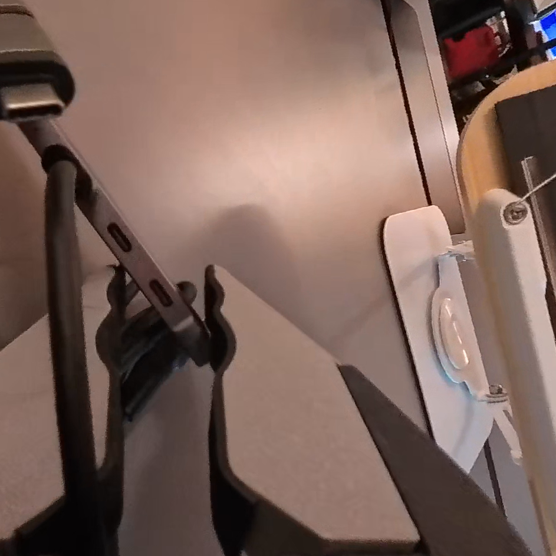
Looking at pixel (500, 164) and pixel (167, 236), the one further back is pixel (500, 164).
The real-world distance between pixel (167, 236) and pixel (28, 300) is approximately 2.9 inches.
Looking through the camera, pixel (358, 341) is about 13.1 inches away.
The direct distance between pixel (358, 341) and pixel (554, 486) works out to 5.3 inches.
